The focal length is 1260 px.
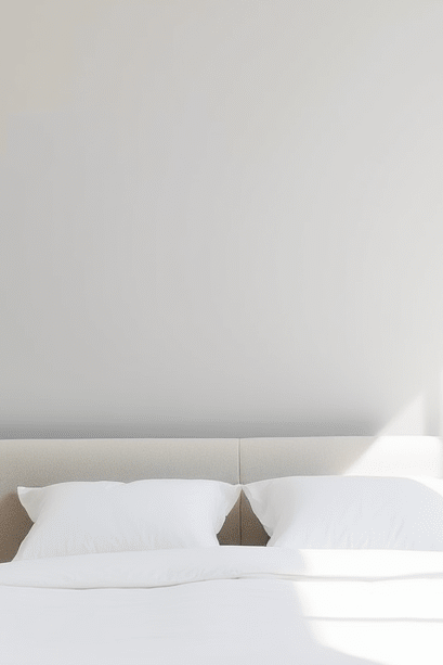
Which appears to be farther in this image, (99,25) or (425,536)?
(99,25)

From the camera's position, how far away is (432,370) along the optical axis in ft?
13.3

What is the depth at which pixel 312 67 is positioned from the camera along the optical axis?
407 centimetres

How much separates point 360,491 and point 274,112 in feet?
4.15

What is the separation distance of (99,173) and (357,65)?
0.90m

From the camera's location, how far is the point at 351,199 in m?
4.07

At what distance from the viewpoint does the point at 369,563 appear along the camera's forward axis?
3125mm

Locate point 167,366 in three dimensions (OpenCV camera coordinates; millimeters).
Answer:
(-175, 110, 4089)

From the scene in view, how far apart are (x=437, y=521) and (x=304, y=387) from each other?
2.36 feet

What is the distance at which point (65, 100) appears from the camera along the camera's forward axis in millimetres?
4096

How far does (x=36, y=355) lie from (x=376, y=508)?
1.24 meters

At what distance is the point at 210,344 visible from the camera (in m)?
4.09

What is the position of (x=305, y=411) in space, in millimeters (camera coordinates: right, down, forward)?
(273, 256, 4067)

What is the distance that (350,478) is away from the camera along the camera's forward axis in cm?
372

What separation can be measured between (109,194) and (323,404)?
97 cm

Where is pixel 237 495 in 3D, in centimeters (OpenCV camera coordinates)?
(5, 50, 387)

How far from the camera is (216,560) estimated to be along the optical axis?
3.15 m

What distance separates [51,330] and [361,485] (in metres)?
1.14

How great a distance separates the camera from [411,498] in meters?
3.63
